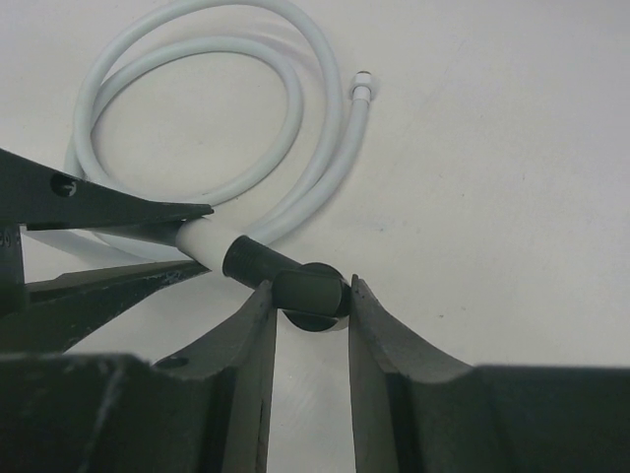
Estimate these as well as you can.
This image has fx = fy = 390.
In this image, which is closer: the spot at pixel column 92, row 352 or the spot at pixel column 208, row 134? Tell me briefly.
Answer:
the spot at pixel column 92, row 352
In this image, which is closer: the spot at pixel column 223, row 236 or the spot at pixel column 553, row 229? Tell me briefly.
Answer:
the spot at pixel column 223, row 236
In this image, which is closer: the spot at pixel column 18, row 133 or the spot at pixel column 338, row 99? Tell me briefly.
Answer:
the spot at pixel column 338, row 99
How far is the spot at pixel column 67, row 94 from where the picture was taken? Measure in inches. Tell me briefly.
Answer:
Maybe 15.8 inches.
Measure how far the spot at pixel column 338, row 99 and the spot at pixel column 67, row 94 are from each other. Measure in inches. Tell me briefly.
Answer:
Around 11.7 inches.
